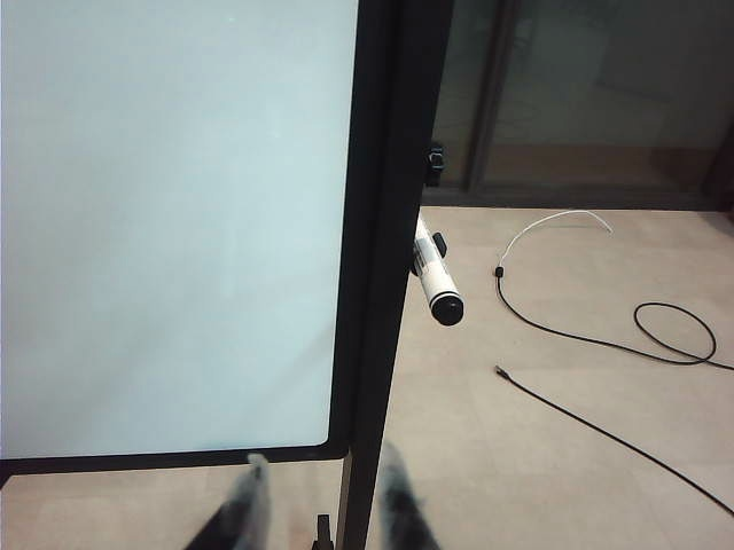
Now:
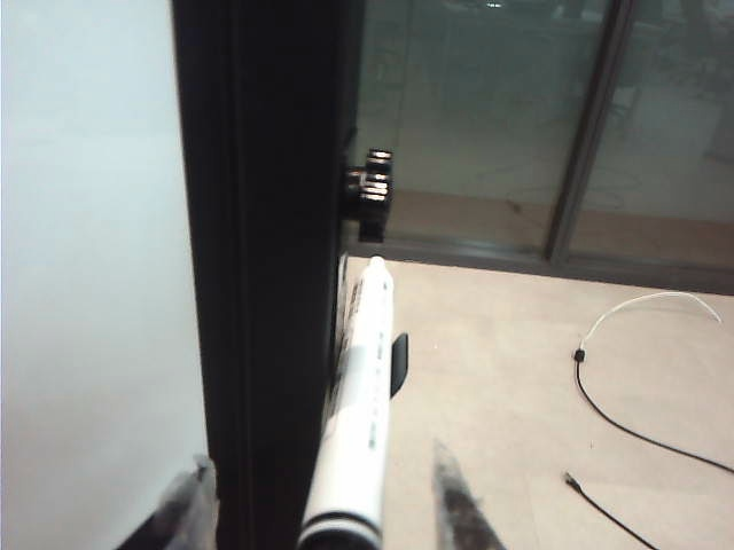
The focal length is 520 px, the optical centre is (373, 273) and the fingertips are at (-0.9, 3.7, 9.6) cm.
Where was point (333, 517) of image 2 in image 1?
[446, 292]
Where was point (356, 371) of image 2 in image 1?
[427, 246]
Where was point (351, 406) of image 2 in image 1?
[432, 260]
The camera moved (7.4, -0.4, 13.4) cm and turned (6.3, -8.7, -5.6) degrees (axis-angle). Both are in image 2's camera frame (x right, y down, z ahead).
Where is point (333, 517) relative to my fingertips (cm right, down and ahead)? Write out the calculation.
Match in image 1: (446, 292)
Lens distortion: small
Corrected for the turn = (446, 292) rotated by (-6.3, 8.7, 5.6) degrees = (525, 363)
Shift in x = 525 - 333 = 192 px
Pixels from centre = 525 - 373 = 152 px
Depth = (focal length × move right - pixels from centre × move ahead) / shift = (520 × 7.4 - 152 × 13.4) / 192 = (3848 - 2036.8) / 192 = 1811.2 / 192 = 9.4 cm
Right of the camera = (x - centre x) × depth / focal length = (333 - 373) × 9.4 / 520 = -0.7 cm
Down from the camera = (y - centre y) × depth / focal length = (517 - 273) × 9.4 / 520 = 4.4 cm
Offset = (right, down, depth) - fingertips = (-0.7, 4.4, 9.4) - (-0.9, 3.7, 9.6) = (0.2, 0.7, -0.2) cm
Is that point where the fingertips would close? yes
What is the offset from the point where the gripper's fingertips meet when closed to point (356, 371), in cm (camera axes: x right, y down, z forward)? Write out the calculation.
Match in image 1: (427, 246)
Lens distortion: small
Corrected for the turn = (427, 246) rotated by (-6.3, 8.7, 5.6) degrees = (508, 313)
Shift in x = 508 - 356 = 152 px
Pixels from centre = 508 - 373 = 135 px
Depth = (focal length × move right - pixels from centre × move ahead) / shift = (520 × 7.4 - 135 × 13.4) / 152 = (3848 - 1809) / 152 = 2039 / 152 = 13.4 cm
Right of the camera = (x - centre x) × depth / focal length = (356 - 373) × 13.4 / 520 = -0.4 cm
Down from the camera = (y - centre y) × depth / focal length = (371 - 273) × 13.4 / 520 = 2.5 cm
Offset = (right, down, depth) - fingertips = (-0.4, 2.5, 13.4) - (-0.9, 3.7, 9.6) = (0.5, -1.2, 3.8) cm
Is that point where the fingertips would close? no
